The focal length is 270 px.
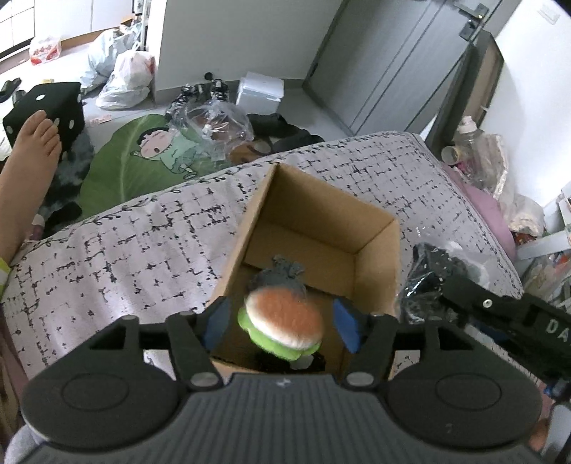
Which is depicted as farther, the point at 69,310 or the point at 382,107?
the point at 382,107

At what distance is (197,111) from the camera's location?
0.898 m

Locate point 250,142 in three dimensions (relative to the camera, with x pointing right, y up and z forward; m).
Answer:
(-0.130, 0.388, 1.028)

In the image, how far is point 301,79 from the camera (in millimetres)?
1403

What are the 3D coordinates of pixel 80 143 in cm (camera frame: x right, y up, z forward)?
(-79.6, 37.4, 77.1)

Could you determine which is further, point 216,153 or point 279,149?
point 279,149

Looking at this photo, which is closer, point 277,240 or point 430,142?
point 277,240

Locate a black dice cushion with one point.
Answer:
(46,104)

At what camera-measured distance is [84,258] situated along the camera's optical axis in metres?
0.230

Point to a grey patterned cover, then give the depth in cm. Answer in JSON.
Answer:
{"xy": [143, 250], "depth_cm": 26.0}

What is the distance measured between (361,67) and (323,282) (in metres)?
1.280

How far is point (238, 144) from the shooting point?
3.254 ft

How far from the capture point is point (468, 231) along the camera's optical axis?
1.549 ft

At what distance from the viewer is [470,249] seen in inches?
17.67

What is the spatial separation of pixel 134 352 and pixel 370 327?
83 mm

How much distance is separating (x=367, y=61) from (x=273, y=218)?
1225mm

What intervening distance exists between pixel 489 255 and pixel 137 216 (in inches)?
26.24

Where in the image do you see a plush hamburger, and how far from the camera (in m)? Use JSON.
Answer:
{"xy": [284, 327], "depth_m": 0.127}

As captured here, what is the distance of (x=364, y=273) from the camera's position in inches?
12.00

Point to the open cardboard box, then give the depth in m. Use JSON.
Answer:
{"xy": [321, 228], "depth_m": 0.318}

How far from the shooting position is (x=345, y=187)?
1.350 ft

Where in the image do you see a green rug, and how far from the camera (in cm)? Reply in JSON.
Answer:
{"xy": [143, 157], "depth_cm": 85.2}
